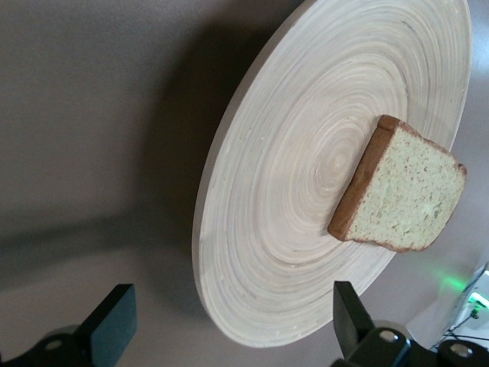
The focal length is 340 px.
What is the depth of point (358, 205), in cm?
29.3
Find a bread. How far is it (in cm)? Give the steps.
Location: (399, 199)
Edges: (378, 244), (428, 140)
Apparent size = √((428 − 378)² + (244 − 140)²) = 115 px
Actual size ≈ 10.8 cm
Depth = focal length × actual size / apparent size = 340 × 10.8 / 115 = 31.9 cm
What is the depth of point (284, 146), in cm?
22.2
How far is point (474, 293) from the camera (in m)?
1.051
